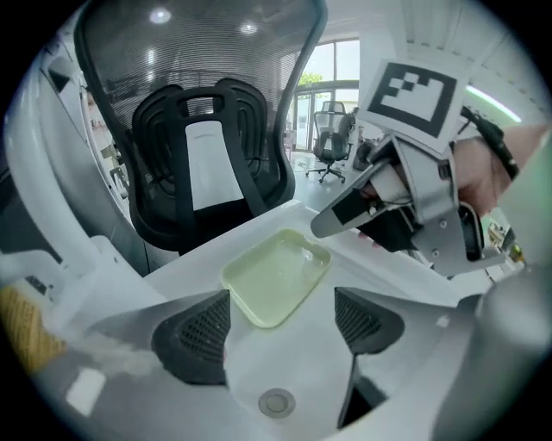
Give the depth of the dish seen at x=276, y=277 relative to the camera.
0.137 m
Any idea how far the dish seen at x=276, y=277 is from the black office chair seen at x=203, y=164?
0.219 m
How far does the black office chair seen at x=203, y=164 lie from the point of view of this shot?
0.197 m
